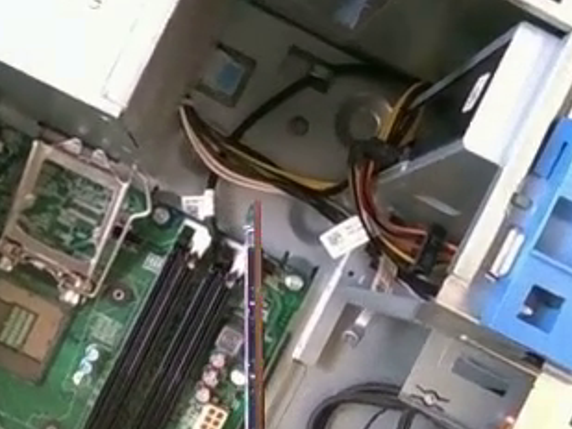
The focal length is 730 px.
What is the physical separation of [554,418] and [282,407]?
0.17 m

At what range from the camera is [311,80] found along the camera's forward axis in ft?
1.22

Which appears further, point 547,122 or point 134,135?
point 134,135

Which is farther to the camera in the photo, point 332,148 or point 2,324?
point 332,148

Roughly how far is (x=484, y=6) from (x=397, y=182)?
0.280 feet

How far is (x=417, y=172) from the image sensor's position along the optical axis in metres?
0.28

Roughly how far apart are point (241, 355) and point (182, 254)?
5.6 cm

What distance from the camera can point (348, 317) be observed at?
1.224ft

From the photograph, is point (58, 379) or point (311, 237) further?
point (311, 237)

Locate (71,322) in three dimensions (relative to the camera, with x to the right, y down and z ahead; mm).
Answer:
(-104, 52, 342)

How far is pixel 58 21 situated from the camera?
8.32 inches

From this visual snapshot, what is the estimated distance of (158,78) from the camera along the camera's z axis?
24.7 centimetres

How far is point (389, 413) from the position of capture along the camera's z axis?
14.63 inches

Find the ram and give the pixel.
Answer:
(254, 343)

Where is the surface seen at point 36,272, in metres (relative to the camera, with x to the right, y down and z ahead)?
(-0.120, 0.028, 0.342)

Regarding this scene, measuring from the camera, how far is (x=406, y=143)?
305 millimetres

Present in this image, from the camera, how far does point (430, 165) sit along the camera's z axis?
257 millimetres

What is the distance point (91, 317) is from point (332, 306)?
118 mm
